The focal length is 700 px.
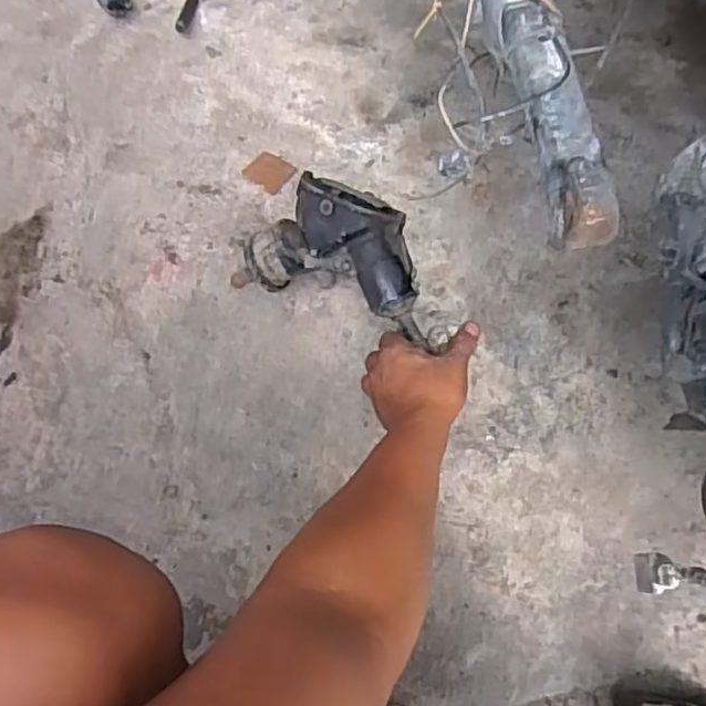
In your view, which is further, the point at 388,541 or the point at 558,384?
the point at 558,384

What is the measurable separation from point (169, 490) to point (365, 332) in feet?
0.88

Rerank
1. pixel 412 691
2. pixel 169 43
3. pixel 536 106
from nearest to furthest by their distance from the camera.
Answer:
1. pixel 536 106
2. pixel 412 691
3. pixel 169 43

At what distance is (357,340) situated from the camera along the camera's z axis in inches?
30.07

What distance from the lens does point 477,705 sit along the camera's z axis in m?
0.61

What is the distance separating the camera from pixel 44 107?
0.95 meters

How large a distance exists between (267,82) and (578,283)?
48.2 centimetres

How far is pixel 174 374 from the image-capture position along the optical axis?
0.75 meters

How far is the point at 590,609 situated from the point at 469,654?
122mm

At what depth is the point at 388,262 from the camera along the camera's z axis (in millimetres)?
670

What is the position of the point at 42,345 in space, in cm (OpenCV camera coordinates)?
(-35.5, -0.8, 77.8)

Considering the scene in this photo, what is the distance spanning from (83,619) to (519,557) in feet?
1.66

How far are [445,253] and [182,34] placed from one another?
49.3 centimetres

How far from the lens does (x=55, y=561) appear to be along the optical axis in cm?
25.8

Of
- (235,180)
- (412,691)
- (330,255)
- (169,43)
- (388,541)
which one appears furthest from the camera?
(169,43)

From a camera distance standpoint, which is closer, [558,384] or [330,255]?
[330,255]

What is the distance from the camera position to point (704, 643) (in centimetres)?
64.4

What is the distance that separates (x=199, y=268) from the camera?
782mm

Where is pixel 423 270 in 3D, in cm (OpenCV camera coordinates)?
(8.0, -9.4, 80.9)

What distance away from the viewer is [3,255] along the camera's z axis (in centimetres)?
83.2

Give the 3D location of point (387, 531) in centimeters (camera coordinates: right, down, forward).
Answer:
(2.1, 10.6, 41.1)

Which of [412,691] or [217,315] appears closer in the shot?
[412,691]

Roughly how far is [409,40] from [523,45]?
51.1 cm
